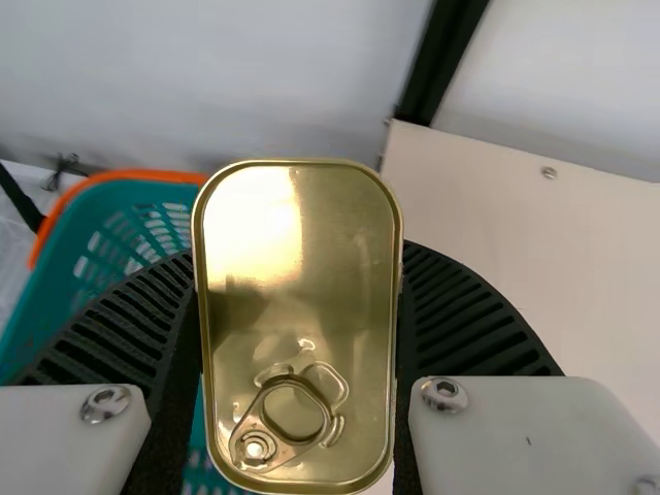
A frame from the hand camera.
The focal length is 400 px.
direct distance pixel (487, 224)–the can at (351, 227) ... 31.5 cm.
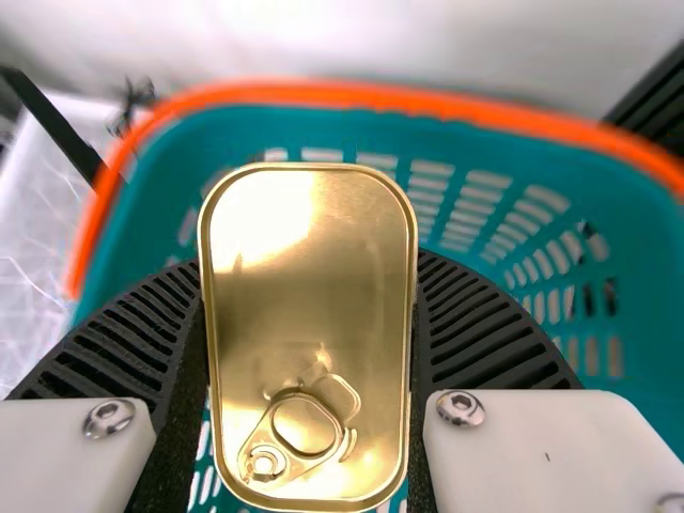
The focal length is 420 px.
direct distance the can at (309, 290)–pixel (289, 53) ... 38.4 cm.
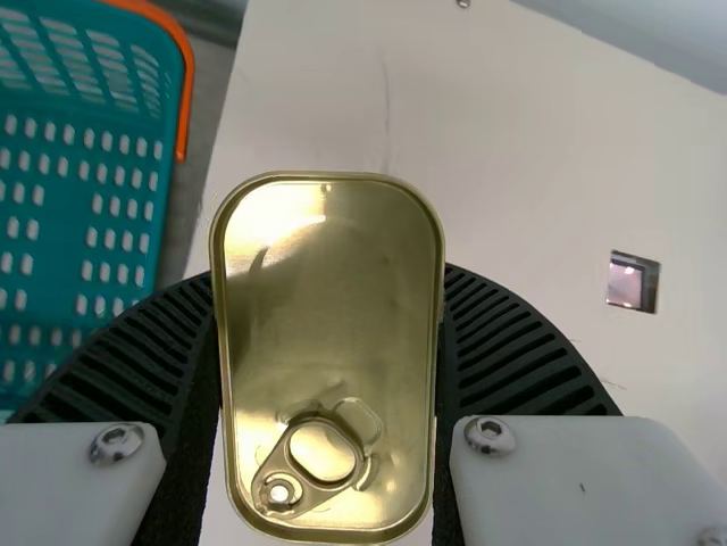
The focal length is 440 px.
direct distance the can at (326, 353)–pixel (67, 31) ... 42.0 cm.
